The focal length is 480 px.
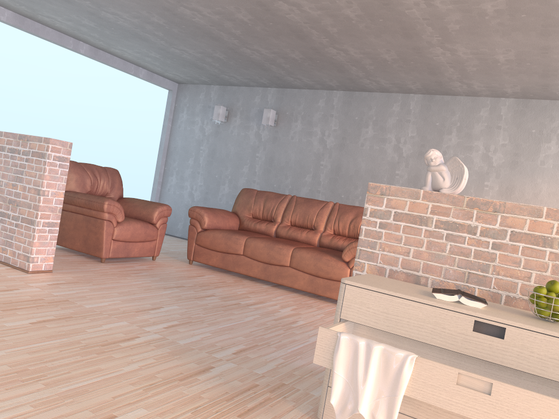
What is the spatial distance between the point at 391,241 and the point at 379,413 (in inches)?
35.9

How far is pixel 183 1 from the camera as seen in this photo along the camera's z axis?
4.29m

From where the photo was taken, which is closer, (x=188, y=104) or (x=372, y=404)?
(x=372, y=404)

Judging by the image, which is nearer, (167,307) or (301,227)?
(167,307)

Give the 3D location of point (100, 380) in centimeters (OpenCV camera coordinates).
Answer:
(-77, 73, 207)

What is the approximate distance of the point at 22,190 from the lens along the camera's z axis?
3.83 meters

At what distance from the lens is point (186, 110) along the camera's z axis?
7.82m

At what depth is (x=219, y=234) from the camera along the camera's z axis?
521 centimetres

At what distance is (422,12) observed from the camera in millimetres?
3668

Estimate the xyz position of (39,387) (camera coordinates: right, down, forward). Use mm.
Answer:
(-949, 705, 1915)

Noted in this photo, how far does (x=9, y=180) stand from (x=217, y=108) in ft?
12.6

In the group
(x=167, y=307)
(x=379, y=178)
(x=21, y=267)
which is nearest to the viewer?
(x=167, y=307)

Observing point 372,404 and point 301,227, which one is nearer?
point 372,404

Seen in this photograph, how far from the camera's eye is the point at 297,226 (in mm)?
5587

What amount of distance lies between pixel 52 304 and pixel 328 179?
4201 mm

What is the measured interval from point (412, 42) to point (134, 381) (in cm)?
363

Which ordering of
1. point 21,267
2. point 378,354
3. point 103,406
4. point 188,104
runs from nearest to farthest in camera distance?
1. point 378,354
2. point 103,406
3. point 21,267
4. point 188,104

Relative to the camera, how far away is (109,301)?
3322 mm

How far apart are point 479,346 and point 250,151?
18.8ft

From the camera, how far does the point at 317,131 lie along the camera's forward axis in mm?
6667

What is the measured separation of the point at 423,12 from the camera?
3.67m

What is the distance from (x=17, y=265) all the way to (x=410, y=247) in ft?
10.1

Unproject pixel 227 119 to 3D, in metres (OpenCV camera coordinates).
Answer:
(-0.80, -1.38, 7.42)
